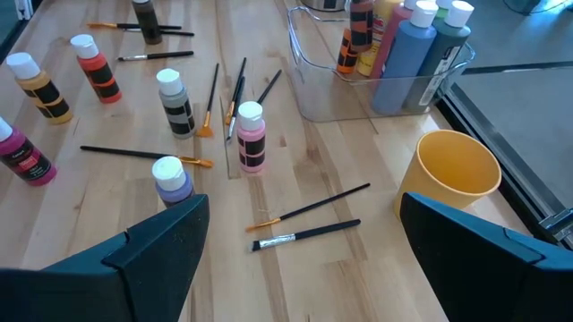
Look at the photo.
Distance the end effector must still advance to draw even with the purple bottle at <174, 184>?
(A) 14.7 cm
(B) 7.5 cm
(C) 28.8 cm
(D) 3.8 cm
A
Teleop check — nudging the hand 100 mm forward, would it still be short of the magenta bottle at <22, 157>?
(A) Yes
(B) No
A
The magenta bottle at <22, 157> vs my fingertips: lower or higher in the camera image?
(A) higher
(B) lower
A
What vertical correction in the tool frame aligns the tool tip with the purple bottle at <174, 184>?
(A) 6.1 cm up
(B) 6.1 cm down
B
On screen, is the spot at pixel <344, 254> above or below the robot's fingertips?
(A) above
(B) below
B
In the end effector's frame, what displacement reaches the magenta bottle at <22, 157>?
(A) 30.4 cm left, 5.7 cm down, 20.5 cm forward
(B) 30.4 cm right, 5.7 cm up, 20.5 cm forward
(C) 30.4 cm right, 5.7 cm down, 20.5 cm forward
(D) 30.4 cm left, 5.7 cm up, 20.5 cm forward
A
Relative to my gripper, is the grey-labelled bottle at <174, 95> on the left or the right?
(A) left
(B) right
A
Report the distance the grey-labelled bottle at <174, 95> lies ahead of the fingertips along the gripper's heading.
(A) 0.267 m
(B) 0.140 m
A
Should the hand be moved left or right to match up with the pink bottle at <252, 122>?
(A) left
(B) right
A
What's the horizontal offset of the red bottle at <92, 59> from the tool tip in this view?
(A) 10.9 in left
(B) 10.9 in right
A
